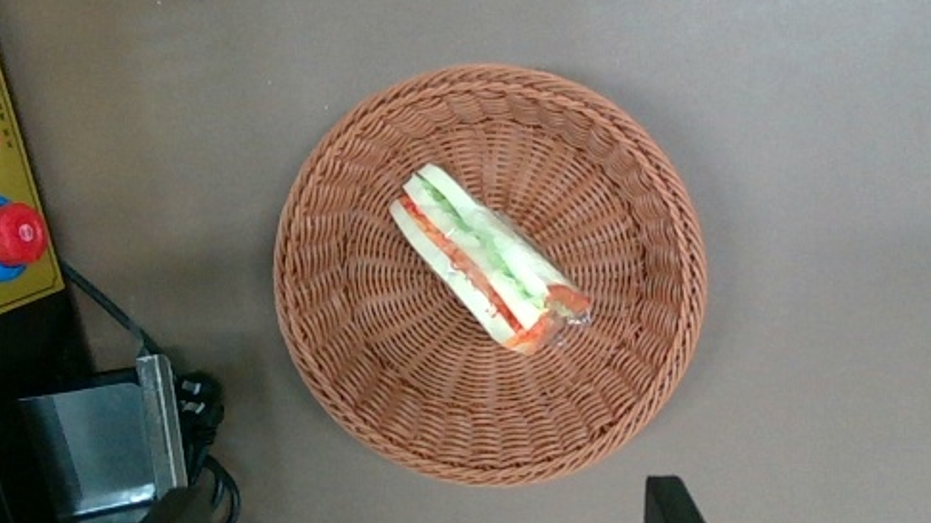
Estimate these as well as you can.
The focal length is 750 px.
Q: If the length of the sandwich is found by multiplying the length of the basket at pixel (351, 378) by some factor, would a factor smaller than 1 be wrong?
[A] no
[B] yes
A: A
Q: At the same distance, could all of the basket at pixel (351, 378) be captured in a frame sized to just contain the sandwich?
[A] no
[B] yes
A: A
